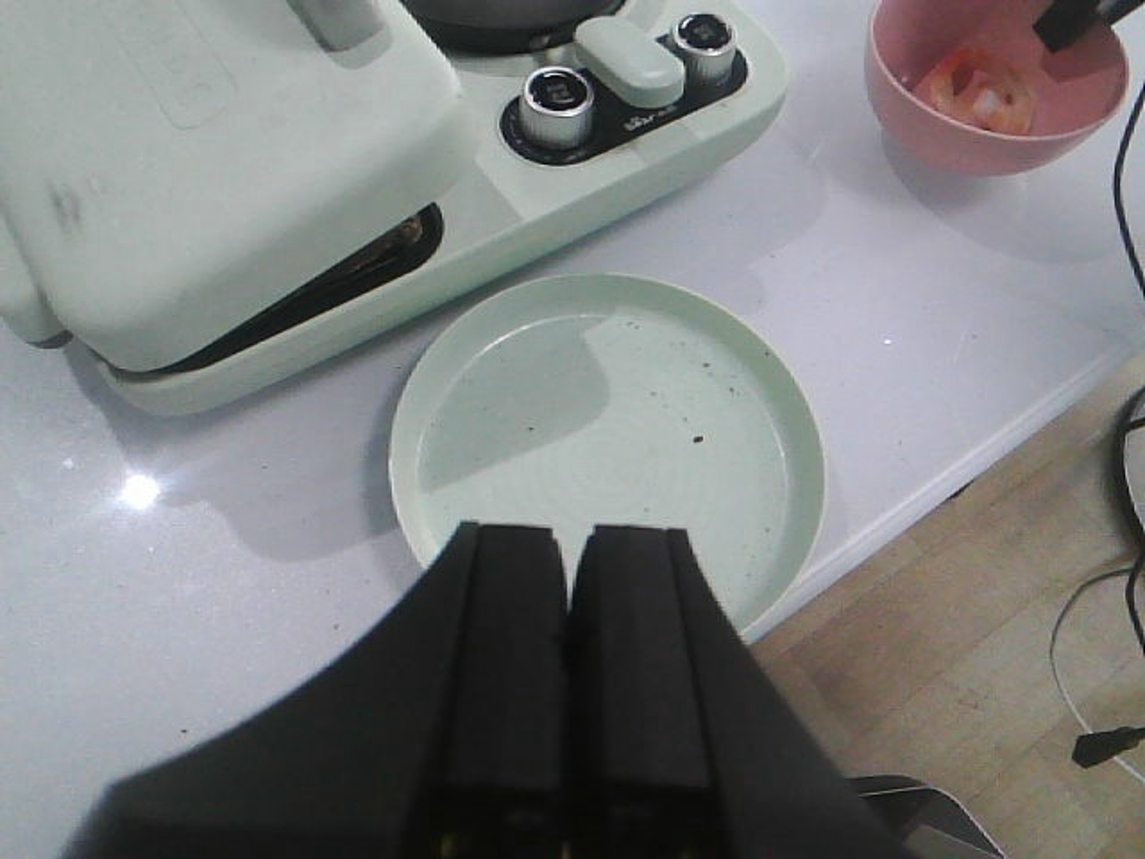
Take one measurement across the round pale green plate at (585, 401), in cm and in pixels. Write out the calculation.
True size: about 18.4 cm
Opposite edges: (403, 394), (823, 482)
Size in the image = sqrt((823 - 403)^2 + (482 - 394)^2) = 429 px
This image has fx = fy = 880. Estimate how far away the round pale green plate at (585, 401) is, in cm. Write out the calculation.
Distance from the camera = focal length * true size / size in the image = 880 * 18.4 / 429 = 37.7 cm
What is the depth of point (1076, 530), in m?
1.259
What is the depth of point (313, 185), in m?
0.304
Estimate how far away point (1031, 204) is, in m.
0.487
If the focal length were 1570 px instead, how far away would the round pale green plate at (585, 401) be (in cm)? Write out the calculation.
Distance from the camera = focal length * true size / size in the image = 1570 * 18.4 / 429 = 67.3 cm
